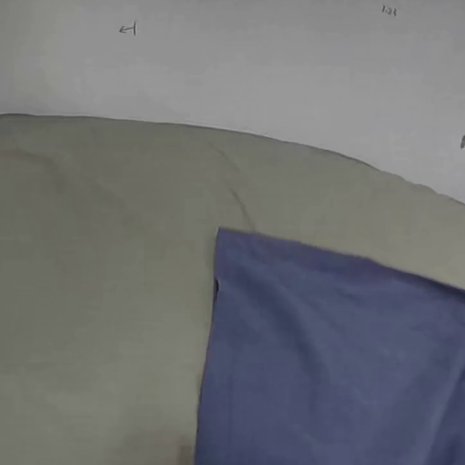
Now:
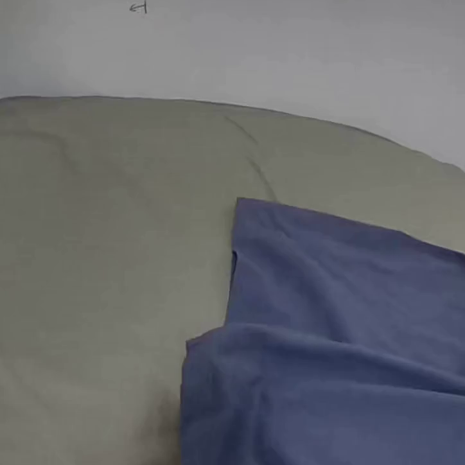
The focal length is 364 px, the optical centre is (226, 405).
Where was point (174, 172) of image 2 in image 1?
[159, 199]
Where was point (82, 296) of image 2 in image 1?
[78, 320]
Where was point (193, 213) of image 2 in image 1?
[177, 241]
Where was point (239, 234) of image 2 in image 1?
[219, 263]
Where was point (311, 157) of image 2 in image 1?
[287, 183]
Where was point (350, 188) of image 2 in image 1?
[324, 215]
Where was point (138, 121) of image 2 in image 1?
[123, 144]
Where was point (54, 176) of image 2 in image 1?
[46, 199]
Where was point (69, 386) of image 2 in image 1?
[70, 403]
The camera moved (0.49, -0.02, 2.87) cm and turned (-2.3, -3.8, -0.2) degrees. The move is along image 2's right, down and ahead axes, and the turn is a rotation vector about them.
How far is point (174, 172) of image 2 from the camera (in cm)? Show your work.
In image 1: (159, 199)
Lens distortion: too large to triangulate
Depth by eye ≈ 35.8 cm
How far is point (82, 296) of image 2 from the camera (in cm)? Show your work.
In image 1: (78, 320)
Lens distortion: too large to triangulate
Depth by eye ≈ 23.1 cm
